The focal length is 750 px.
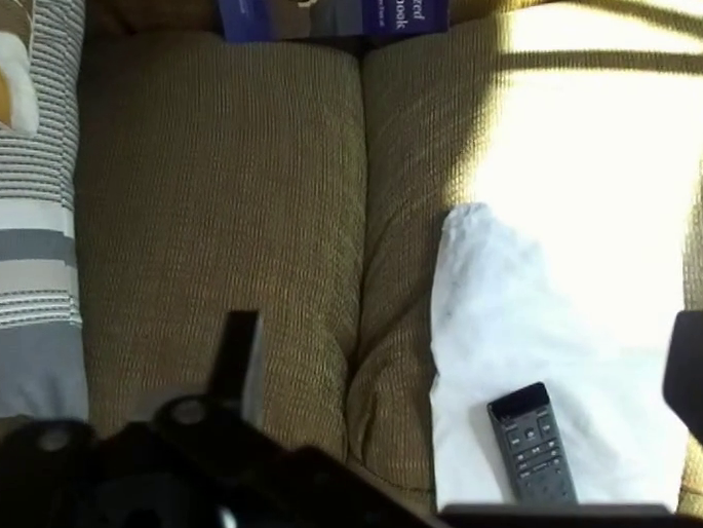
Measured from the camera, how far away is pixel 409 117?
694mm

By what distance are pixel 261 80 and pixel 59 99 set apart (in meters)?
0.199

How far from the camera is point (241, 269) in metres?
0.620

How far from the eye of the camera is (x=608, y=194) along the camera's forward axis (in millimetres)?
584

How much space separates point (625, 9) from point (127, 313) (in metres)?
0.507

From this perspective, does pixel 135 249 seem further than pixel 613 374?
Yes

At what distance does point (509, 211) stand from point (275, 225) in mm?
194

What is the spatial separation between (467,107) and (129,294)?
0.329m

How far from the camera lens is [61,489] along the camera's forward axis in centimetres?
9.5

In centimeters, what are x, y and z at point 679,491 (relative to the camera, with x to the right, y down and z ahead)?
(25.1, 17.4, 59.1)

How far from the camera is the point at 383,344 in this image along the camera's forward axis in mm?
617

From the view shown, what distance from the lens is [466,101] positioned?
66.5 centimetres

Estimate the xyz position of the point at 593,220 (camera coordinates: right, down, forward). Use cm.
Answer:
(18.1, -3.3, 57.3)

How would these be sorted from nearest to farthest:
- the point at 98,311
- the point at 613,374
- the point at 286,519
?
the point at 286,519, the point at 613,374, the point at 98,311

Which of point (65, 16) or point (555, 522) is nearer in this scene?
point (555, 522)

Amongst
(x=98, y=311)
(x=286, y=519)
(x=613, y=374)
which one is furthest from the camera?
(x=98, y=311)

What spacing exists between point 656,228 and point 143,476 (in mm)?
523

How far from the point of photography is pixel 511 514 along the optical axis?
0.097m

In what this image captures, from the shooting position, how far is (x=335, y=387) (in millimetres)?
627

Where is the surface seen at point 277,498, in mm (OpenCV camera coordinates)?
(-9, 28, 88)

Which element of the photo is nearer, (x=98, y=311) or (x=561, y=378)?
(x=561, y=378)

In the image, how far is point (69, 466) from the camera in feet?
0.327

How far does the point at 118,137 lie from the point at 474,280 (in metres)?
0.350
